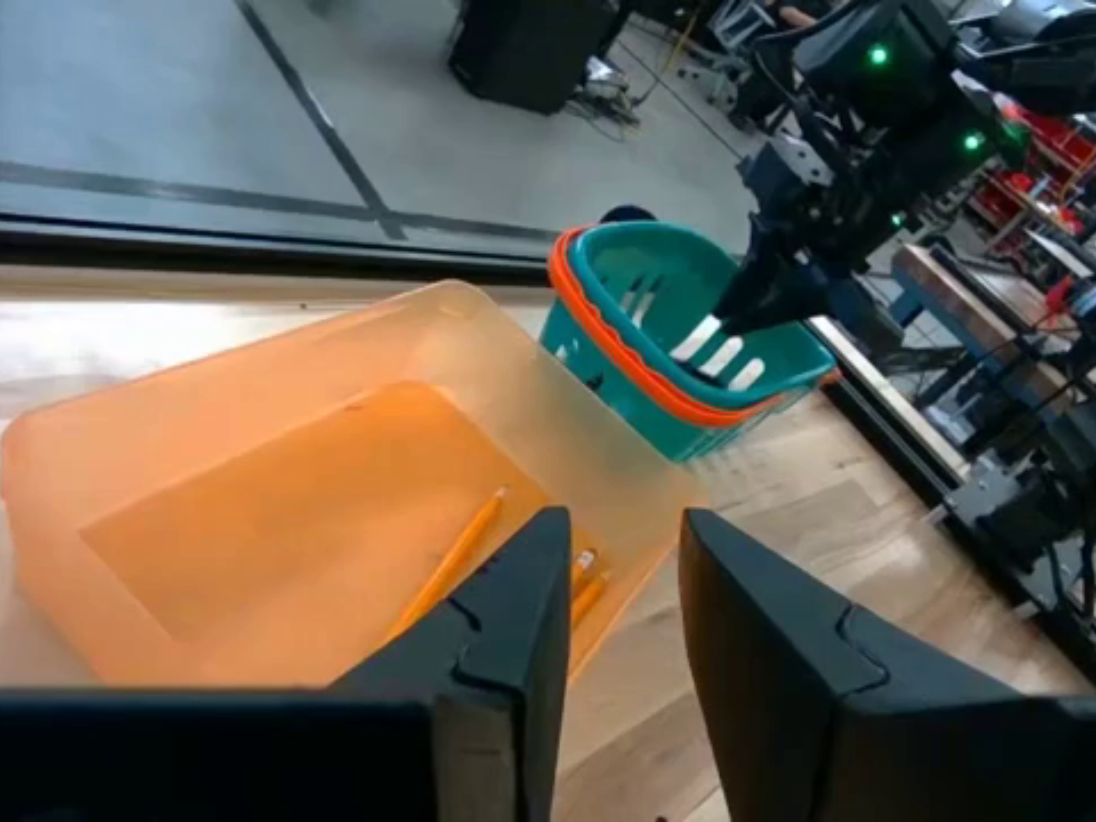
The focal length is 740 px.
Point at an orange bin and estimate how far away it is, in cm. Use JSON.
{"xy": [247, 494], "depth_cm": 32.8}
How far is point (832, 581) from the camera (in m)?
0.53
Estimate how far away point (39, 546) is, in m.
0.23
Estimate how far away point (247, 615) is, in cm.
29.3
